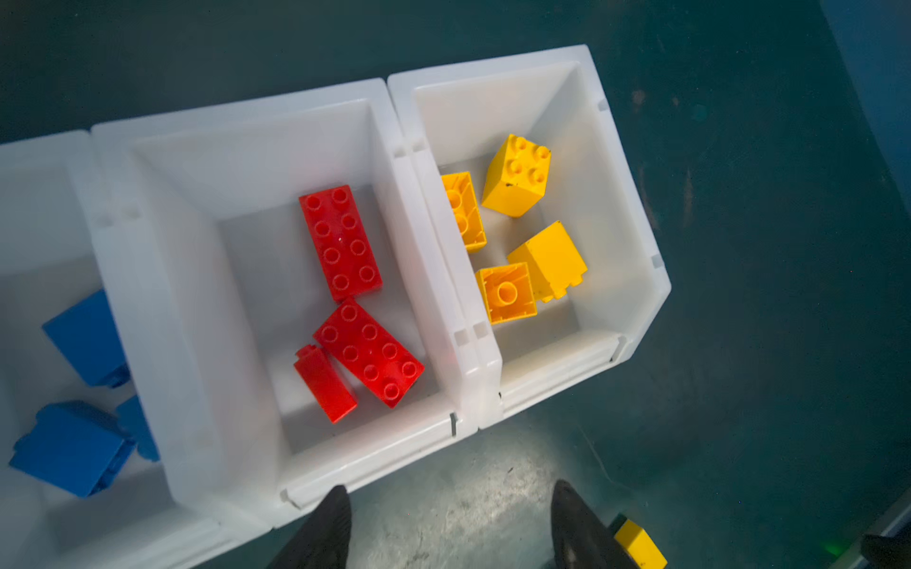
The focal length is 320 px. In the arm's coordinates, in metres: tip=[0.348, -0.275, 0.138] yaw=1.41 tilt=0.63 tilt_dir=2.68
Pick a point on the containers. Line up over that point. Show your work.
Containers: at (375, 458)
Going straight down, the gripper lands at: (414, 422)
Gap right in the picture: about -0.021 m
Gap up in the picture: about -0.016 m
Picture right, in the arm's axes = (cos(yaw), sin(yaw)) = (cos(1.41), sin(1.41)) = (0.160, 0.987)
Picture up, in the arm's axes = (-sin(yaw), cos(yaw)) = (-0.987, 0.160)
Move = gap right * picture right + gap up * picture up = -0.021 * (0.160, 0.987) + (-0.016) * (-0.987, 0.160) = (0.012, -0.023) m
Target = tip + move = (0.348, -0.275) + (0.012, -0.023) = (0.360, -0.298) m
Length of the move = sqrt(0.012^2 + (-0.023)^2) = 0.026 m
Lined up before the move (within 0.02 m)? 0.026 >= 0.02, so no
